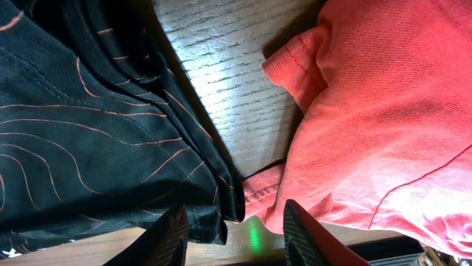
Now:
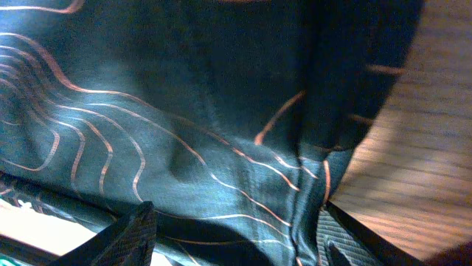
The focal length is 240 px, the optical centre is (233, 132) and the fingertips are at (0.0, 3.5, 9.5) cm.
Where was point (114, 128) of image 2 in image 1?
[33, 139]
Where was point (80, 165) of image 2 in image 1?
[30, 187]
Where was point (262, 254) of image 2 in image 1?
[196, 185]
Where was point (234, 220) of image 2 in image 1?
[162, 171]
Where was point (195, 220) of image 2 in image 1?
[140, 186]
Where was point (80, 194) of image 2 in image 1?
[46, 211]
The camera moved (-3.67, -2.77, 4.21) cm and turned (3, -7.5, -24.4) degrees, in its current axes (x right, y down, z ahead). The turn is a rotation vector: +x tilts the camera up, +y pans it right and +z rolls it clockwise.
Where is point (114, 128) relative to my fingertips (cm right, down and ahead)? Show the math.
Same point in image 1: (33, 139)
Lens distortion: small
With the camera's turn undone = (33, 139) rotated by (-3, 7.5, 24.4) degrees = (92, 81)
Shift in y = 81 - 128 = -47 px
Pixels from centre = 81 - 132 = -51 px
Depth = (focal length * move down - pixels from centre * move ahead) / shift = (240 * (-2.77) - (-51) * 4.21) / (-47) = (-664.8 - (-214.71)) / (-47) = -450.09 / (-47) = 9.6 cm
Right of the camera = (x - centre x) * depth / focal length = (114 - 233) * 9.6 / 240 = -4.8 cm
Down from the camera = (y - centre y) * depth / focal length = (128 - 132) * 9.6 / 240 = -0.2 cm
Offset = (right, down, depth) - fingertips = (-4.8, -0.2, 9.6) - (0.0, 3.5, 9.5) = (-4.8, -3.7, 0.1) cm
Between the fingers? no
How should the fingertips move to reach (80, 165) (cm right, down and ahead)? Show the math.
Same point in image 1: (30, 187)
Lens distortion: small
With the camera's turn undone = (30, 187) rotated by (-3, 7.5, 24.4) degrees = (71, 119)
Shift in y = 119 - 165 = -46 px
Pixels from centre = 119 - 132 = -13 px
Depth = (focal length * move down - pixels from centre * move ahead) / shift = (240 * (-2.77) - (-13) * 4.21) / (-46) = (-664.8 - (-54.73)) / (-46) = -610.07 / (-46) = 13.3 cm
Right of the camera = (x - centre x) * depth / focal length = (80 - 233) * 13.3 / 240 = -8.5 cm
Down from the camera = (y - centre y) * depth / focal length = (165 - 132) * 13.3 / 240 = 1.8 cm
Offset = (right, down, depth) - fingertips = (-8.5, 1.8, 13.3) - (0.0, 3.5, 9.5) = (-8.5, -1.7, 3.8) cm
Between the fingers? no
